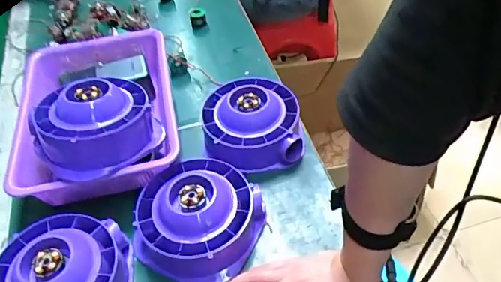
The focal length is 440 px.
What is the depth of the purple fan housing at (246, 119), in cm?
58.6
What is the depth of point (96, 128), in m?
0.489
